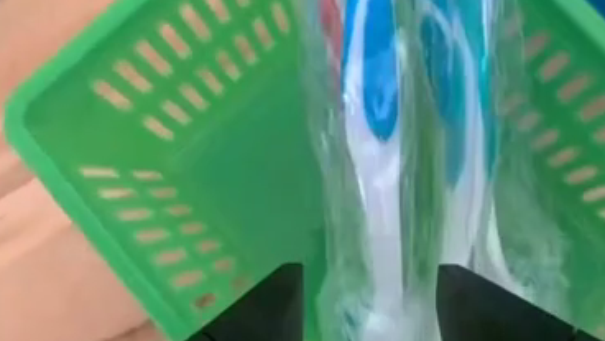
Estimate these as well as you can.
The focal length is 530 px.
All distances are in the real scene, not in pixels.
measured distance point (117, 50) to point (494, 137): 3.5 inches
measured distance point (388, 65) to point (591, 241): 3.9 inches
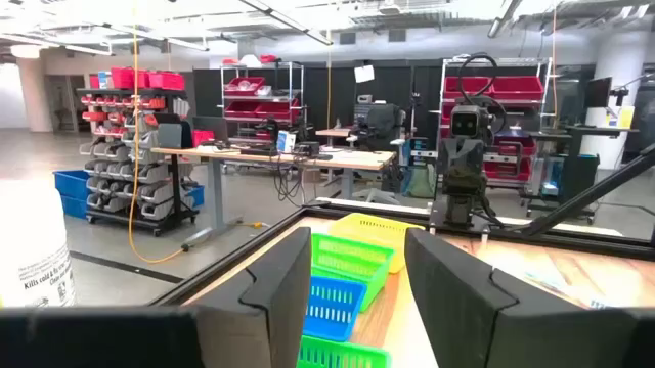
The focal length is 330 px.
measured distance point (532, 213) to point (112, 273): 148.7 inches
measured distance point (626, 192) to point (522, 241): 177.6 inches
